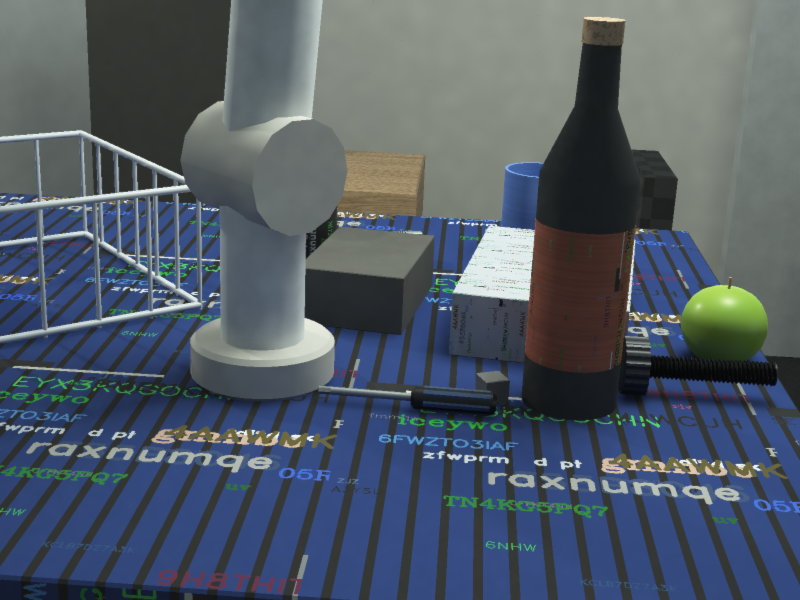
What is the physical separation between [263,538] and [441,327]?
1.350 ft

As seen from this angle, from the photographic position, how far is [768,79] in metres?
3.134

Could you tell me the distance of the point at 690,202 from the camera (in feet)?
12.943

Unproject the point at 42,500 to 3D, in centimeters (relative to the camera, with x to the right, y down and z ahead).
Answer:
(-23.1, 13.0, 76.7)

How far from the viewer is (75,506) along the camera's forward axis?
761mm

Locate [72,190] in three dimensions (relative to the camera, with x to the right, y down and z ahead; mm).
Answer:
(-1067, -357, 3860)

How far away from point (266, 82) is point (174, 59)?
75.62 inches

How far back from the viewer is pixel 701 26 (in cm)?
377.6

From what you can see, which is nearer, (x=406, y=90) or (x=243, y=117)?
(x=243, y=117)

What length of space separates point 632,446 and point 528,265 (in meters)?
0.272

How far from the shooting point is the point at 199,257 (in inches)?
43.65

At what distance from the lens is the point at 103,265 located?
1.243 metres

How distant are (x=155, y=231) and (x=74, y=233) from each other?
7.58 inches

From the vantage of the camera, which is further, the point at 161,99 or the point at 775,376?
the point at 161,99

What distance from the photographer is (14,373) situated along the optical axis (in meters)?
0.962

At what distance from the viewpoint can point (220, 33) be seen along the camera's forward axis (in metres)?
2.682

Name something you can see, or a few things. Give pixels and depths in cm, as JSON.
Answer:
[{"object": "box", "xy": [368, 279], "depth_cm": 107.1}, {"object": "block", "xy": [494, 384], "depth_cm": 93.6}]
